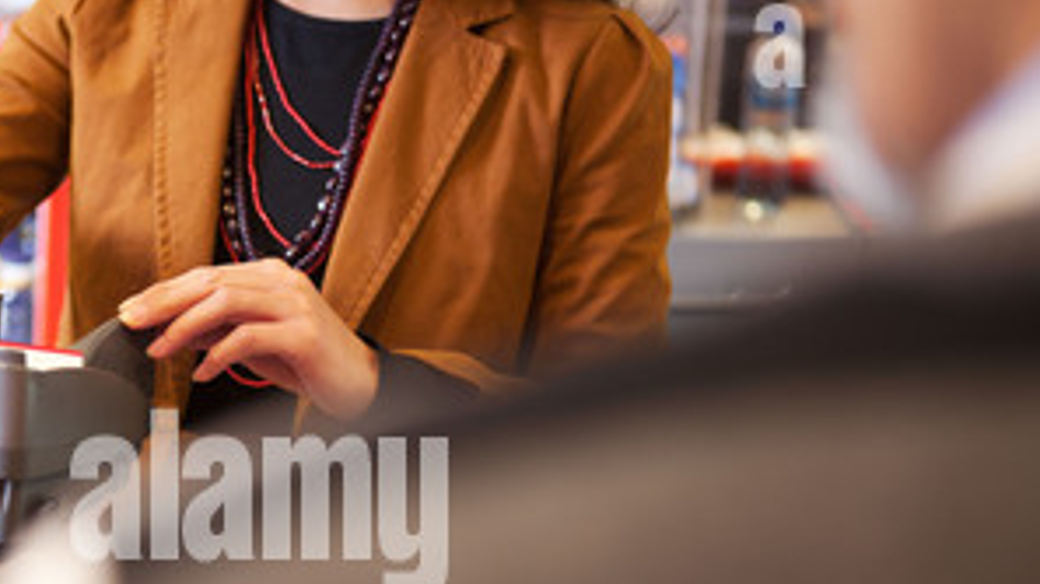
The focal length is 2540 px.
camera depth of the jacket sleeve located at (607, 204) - 7.2 feet
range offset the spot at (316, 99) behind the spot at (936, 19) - 4.1 feet
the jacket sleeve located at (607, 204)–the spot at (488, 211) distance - 0.3 feet
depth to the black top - 7.5 feet
